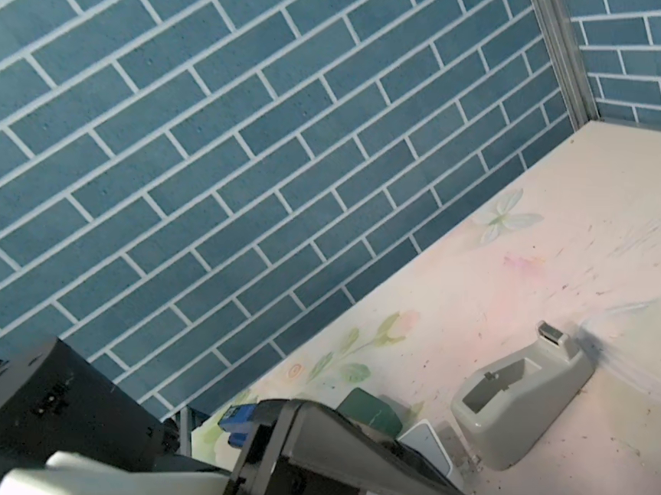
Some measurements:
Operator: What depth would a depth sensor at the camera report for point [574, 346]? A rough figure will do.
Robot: 0.40 meters
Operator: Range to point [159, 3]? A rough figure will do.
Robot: 0.65 meters
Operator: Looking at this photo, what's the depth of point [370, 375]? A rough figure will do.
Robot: 0.59 meters
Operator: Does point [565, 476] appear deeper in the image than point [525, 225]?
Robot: No
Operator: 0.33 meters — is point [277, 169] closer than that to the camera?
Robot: No
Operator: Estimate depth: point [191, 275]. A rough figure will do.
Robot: 0.74 meters
